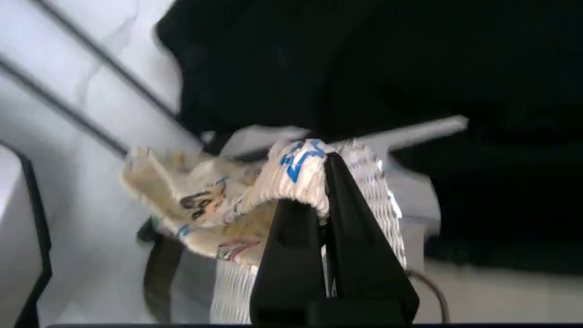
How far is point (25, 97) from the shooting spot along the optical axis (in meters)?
0.54

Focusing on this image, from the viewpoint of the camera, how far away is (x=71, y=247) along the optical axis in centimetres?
56.8

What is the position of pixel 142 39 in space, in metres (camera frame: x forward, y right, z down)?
(0.679, -0.340, -0.291)

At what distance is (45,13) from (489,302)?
1422mm

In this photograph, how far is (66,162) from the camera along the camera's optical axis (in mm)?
573

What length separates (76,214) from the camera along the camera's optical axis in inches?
22.84

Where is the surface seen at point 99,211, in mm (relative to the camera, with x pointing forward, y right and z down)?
(606, -392, 98)

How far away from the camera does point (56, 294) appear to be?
0.55m

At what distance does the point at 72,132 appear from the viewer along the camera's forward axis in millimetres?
583

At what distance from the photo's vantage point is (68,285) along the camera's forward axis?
559mm

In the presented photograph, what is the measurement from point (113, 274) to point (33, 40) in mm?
483

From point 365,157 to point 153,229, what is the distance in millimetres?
490

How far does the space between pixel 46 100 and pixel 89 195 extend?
19.8 centimetres

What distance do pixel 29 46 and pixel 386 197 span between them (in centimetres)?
72.2

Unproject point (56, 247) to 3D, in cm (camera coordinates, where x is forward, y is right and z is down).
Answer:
(55.4, -44.2, 15.7)

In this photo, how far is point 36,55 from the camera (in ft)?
1.82

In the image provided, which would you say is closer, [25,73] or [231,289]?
[231,289]

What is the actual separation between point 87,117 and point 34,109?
0.09 m

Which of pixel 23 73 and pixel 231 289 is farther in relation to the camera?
pixel 23 73

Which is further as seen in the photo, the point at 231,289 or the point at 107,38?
the point at 107,38

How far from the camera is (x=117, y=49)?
2.120 ft
